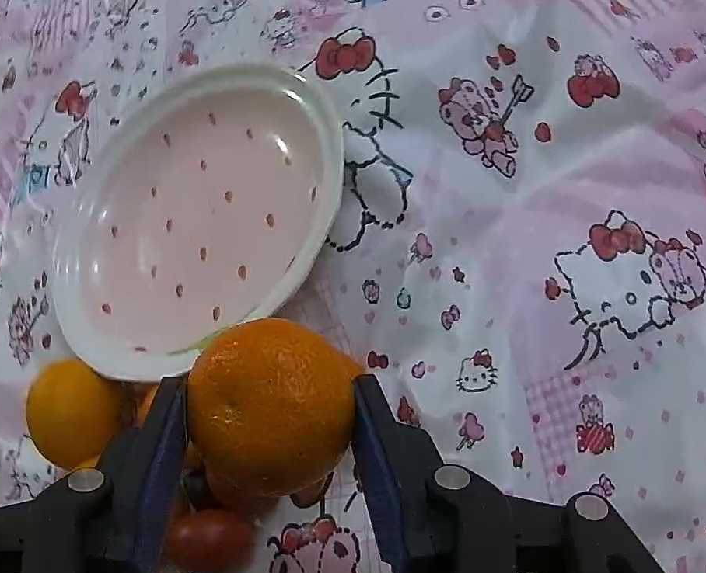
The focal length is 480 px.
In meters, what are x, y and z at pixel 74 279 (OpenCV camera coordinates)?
(-0.172, -0.004, 0.262)

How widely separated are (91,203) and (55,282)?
61mm

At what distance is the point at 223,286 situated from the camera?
0.244 meters

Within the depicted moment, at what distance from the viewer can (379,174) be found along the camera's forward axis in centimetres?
21.9

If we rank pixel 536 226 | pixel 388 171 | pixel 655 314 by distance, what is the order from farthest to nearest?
1. pixel 388 171
2. pixel 536 226
3. pixel 655 314

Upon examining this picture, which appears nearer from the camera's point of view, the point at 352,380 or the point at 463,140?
the point at 352,380

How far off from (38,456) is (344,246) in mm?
227

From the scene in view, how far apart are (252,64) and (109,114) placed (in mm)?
145

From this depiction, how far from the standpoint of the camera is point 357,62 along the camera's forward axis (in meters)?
0.246

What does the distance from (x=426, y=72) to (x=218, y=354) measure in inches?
7.17

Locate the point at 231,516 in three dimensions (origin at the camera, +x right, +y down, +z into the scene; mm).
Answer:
(-48, 99, 183)

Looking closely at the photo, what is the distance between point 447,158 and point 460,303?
72mm

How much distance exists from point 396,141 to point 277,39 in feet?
0.427

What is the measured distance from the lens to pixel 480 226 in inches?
8.14

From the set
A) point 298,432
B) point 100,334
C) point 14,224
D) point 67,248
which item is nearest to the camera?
point 298,432

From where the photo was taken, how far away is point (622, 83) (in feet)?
0.624

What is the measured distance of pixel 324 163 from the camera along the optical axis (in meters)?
0.227

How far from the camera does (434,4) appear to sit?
23.9cm

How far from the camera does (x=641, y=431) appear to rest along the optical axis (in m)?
0.146

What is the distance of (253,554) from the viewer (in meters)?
0.181

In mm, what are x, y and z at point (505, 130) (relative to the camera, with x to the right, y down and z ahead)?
(75, -73, 215)

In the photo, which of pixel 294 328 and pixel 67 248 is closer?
pixel 294 328

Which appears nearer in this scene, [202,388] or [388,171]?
[202,388]
